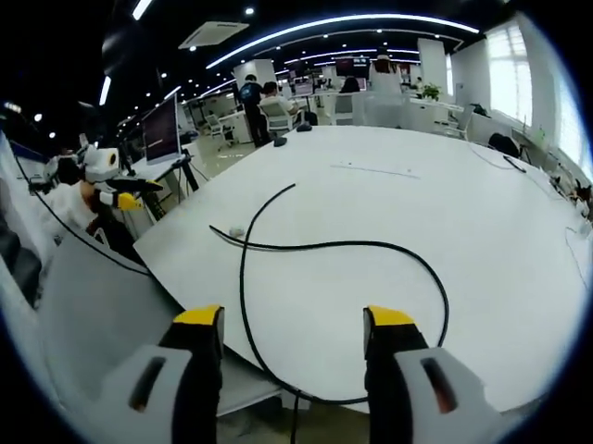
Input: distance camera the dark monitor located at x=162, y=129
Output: About 56.1 cm from the camera.
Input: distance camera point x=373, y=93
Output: About 111.4 cm from the camera.
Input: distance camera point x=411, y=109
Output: About 104.2 cm from the camera.
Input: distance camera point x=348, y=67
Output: About 227.4 cm from the camera.
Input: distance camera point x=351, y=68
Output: About 226.2 cm from the camera.
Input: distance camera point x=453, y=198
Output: About 38.8 cm from the camera.
